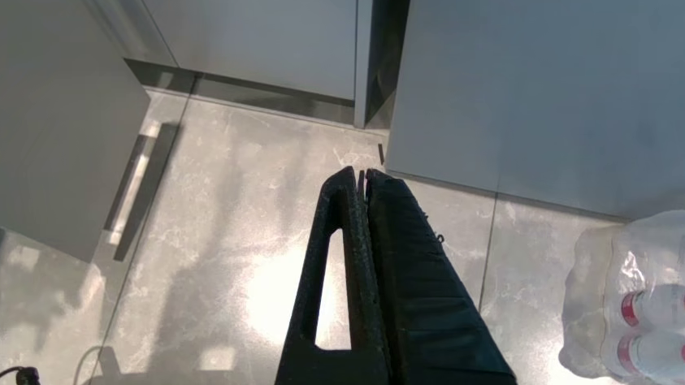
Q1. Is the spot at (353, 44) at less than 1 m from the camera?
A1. yes

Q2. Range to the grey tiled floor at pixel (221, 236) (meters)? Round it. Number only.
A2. 0.87

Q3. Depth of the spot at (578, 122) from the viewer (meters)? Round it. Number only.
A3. 0.61

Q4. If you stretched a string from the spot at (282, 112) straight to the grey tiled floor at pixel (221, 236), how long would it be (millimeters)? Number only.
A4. 250

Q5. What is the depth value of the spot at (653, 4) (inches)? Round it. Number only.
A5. 17

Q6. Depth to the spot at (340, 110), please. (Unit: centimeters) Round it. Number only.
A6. 93

